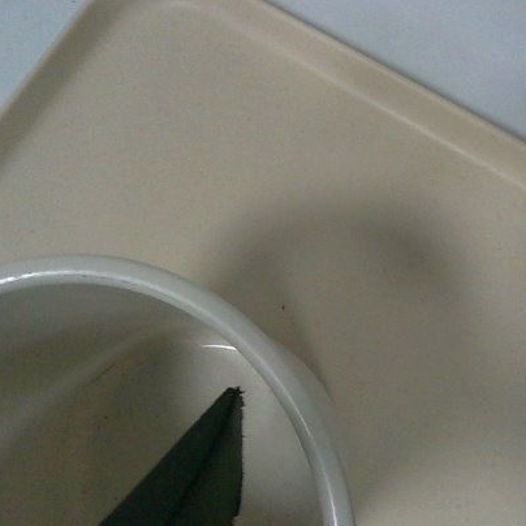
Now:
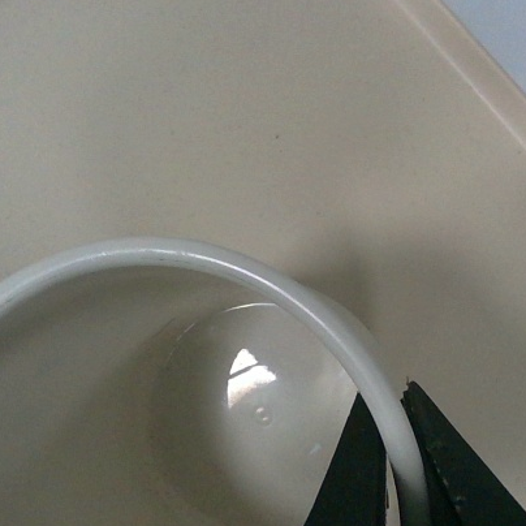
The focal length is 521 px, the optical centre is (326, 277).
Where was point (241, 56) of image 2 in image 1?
[211, 219]
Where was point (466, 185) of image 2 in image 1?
[520, 283]
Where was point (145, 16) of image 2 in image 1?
[92, 210]
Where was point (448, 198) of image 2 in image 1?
[504, 307]
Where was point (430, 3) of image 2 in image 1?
[404, 83]
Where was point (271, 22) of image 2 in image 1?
[232, 168]
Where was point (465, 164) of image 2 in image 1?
[510, 258]
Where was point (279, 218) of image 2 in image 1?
[315, 399]
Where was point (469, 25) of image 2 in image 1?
[456, 88]
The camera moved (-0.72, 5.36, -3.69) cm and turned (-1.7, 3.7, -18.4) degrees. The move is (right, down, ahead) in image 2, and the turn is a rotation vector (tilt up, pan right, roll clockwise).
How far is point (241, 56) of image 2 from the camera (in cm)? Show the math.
Match in image 1: (211, 219)
Lens distortion: small
Without the rotation = (211, 219) rotated by (1.7, -3.7, 18.4) degrees = (202, 163)
Disparity in y = 163 - 56 = 107 px
Pixels from centre = 163 - 277 = -114 px
Depth = (focal length × move down - pixels from centre × move ahead) / disparity = (521 × 5.36 - (-114) × (-3.69)) / 107 = (2792.56 - 420.66) / 107 = 2371.9 / 107 = 22.2 cm
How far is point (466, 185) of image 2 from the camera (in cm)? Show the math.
Match in image 1: (520, 283)
Lens distortion: small
Without the rotation = (520, 283) rotated by (1.7, -3.7, 18.4) degrees = (474, 322)
Disparity in y = 322 - 185 = 137 px
Pixels from centre = 322 - 277 = 45 px
Depth = (focal length × move down - pixels from centre × move ahead) / disparity = (521 × 5.36 - 45 × (-3.69)) / 137 = (2792.56 - (-166.05)) / 137 = 2958.61 / 137 = 21.6 cm
